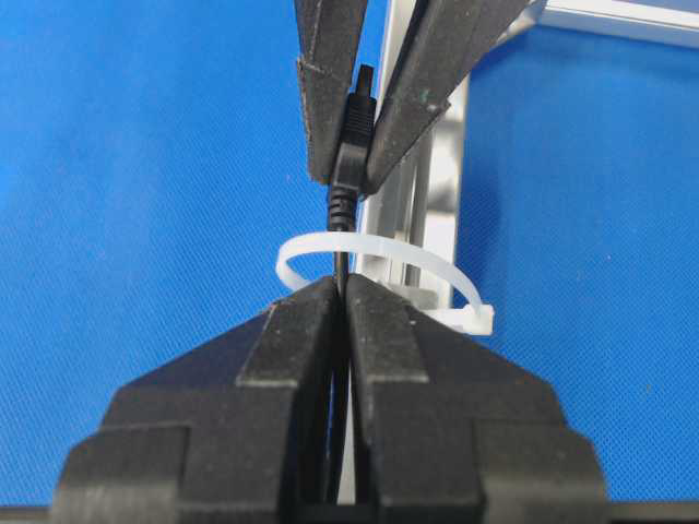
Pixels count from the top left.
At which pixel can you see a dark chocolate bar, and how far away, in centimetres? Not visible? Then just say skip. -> skip
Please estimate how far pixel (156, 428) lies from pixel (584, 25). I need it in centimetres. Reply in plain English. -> Close to 25 centimetres.
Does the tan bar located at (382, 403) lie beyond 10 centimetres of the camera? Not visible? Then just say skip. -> skip
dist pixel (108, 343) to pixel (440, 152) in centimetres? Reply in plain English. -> Roughly 12 centimetres in a straight line.
